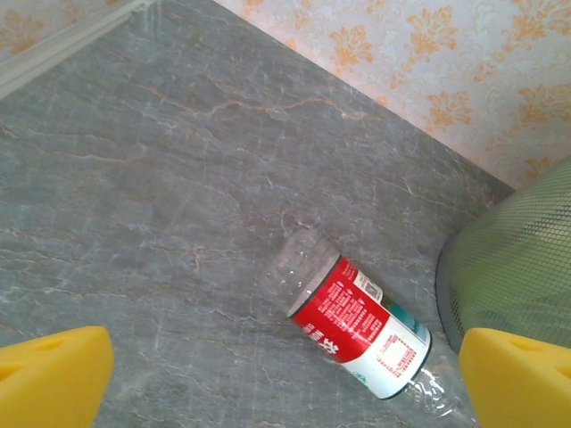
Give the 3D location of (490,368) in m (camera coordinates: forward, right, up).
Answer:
(0.082, 0.050, -0.037)

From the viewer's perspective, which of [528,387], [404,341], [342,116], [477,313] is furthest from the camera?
[342,116]

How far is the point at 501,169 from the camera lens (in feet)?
1.462

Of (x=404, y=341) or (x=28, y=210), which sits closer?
(x=404, y=341)

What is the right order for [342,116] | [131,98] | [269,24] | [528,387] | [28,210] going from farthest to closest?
[269,24], [342,116], [131,98], [28,210], [528,387]

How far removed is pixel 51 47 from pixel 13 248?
0.236m

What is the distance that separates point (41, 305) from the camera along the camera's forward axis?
246 mm

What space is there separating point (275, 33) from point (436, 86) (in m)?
0.215

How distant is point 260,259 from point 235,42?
27.8 centimetres

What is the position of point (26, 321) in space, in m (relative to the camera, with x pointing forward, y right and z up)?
(0.239, -0.175, -0.073)

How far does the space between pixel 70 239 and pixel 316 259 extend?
0.625 ft

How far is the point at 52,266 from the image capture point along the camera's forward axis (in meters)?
0.259

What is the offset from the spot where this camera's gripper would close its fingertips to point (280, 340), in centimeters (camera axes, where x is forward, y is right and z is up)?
(18.8, -0.2, -6.6)

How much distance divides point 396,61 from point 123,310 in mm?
390

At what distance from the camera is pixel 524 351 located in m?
0.076

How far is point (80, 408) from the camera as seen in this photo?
80 millimetres

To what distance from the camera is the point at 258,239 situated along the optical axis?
316 millimetres

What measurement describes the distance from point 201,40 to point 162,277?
0.288 metres

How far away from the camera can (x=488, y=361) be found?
0.273 feet

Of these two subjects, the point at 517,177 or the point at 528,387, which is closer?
the point at 528,387

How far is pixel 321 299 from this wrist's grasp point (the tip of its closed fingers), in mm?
158

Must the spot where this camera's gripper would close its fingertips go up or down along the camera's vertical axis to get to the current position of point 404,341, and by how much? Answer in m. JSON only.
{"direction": "down", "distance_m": 0.055}

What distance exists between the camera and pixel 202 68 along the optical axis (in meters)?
0.391

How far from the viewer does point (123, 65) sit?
0.362 meters

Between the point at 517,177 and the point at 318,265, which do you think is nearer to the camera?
the point at 318,265

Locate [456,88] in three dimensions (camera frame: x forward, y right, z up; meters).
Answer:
(0.403, 0.203, 0.146)

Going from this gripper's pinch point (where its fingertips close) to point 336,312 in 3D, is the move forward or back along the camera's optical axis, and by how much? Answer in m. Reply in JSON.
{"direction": "forward", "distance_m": 0.152}
